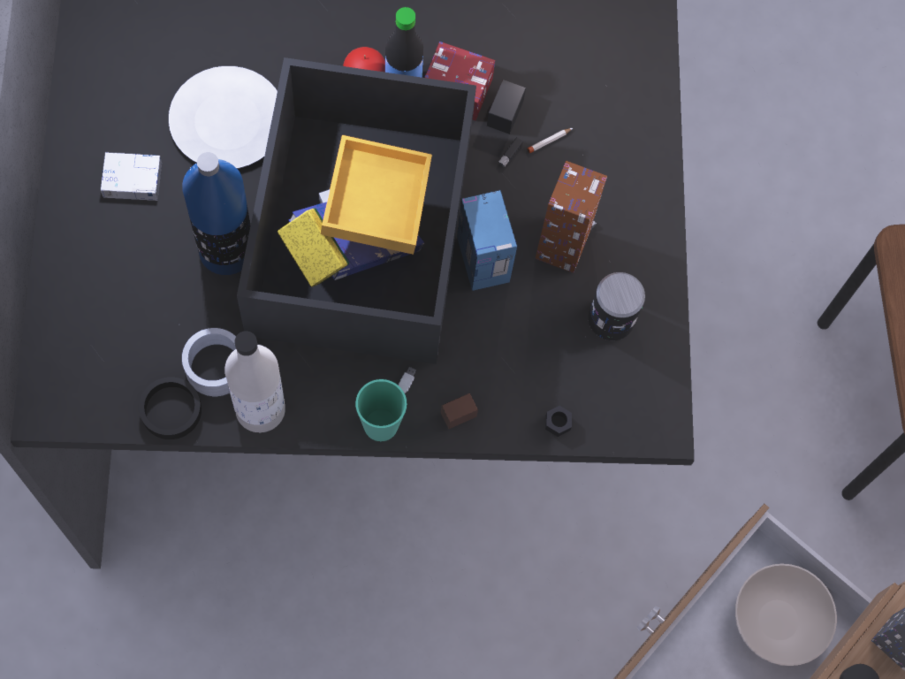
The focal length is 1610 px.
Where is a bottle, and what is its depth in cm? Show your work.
Location: (217, 213)
Endpoints: (190, 220), (246, 206)
Size in the image = sqrt((246 - 190)^2 + (220 - 206)^2) = 58 px
Real size: about 8.5 cm
Distance from the camera = focal length * real size / size in the image = 1610 * 8.5 / 58 = 235.9 cm
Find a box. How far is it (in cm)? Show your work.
Location: (570, 216)
Endpoints: (547, 209), (592, 224)
Size in the image = sqrt((592 - 547)^2 + (224 - 209)^2) = 47 px
Real size: about 7.0 cm
Distance from the camera = focal length * real size / size in the image = 1610 * 7.0 / 47 = 239.8 cm
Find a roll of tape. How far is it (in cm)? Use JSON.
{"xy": [198, 345], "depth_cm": 247.1}
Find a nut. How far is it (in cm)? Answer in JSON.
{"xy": [564, 415], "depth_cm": 247.0}
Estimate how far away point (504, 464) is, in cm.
335.0
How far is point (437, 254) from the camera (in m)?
2.56
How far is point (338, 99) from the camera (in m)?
2.56
